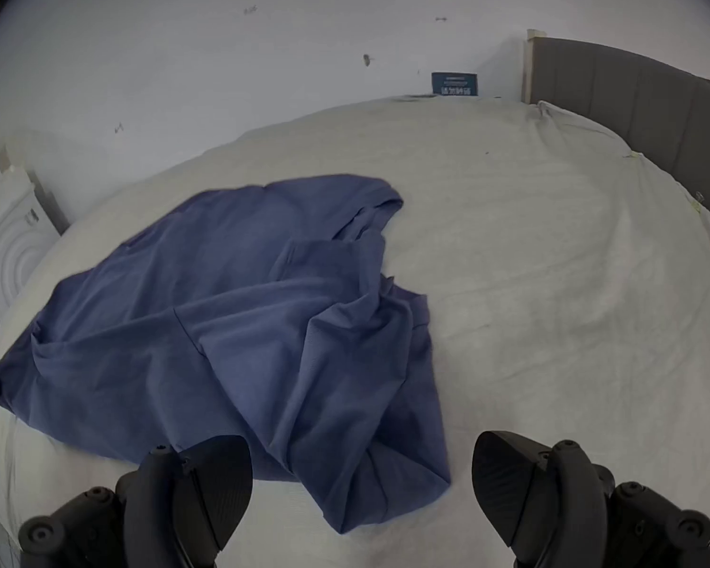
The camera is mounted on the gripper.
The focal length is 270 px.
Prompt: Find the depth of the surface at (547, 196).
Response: 10.4in

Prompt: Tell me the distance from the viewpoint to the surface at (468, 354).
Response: 6.2in

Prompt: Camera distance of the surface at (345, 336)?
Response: 7.7in

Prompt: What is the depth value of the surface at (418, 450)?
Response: 4.9in

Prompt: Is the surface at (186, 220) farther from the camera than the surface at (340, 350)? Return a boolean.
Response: True

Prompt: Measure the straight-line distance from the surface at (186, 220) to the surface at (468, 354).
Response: 14.1in

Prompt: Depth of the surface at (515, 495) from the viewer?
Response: 2.6in

